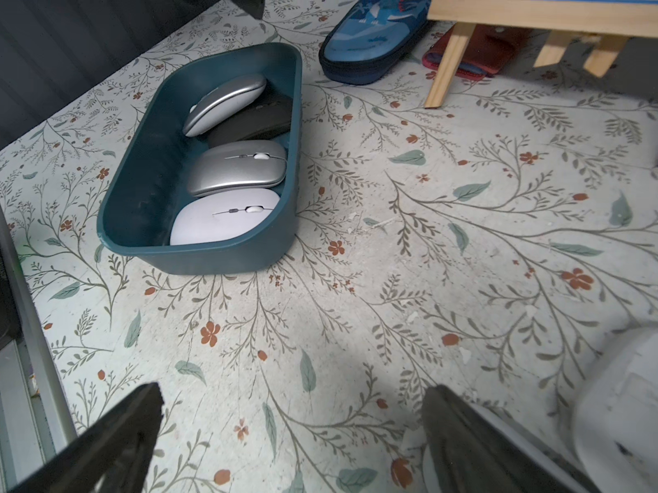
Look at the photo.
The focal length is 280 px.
Depth reading at the surface at x=202, y=279 (millimetres)? Reply in plain English.
The depth of the surface at x=202, y=279 is 237mm.

How much distance separates the camera from the surface at x=602, y=399 (millimetres)? Reply in plain English.
Seen from the camera, the surface at x=602, y=399 lies at a depth of 156mm.

Which one is farther, camera-wise: the surface at x=282, y=213 or the surface at x=88, y=122? Reply in plain English.
Of the surface at x=282, y=213 and the surface at x=88, y=122, the one farther from the camera is the surface at x=88, y=122.

camera to the surface at x=142, y=422 distance pls
Report lengths in millimetres. Reply in plain English.
From where the picture was taken, the surface at x=142, y=422 is about 75mm away.

For the surface at x=10, y=312 and the surface at x=542, y=448, which is farther from the camera? Reply in plain English.
Between the surface at x=542, y=448 and the surface at x=10, y=312, the one that lies farther from the camera is the surface at x=10, y=312.

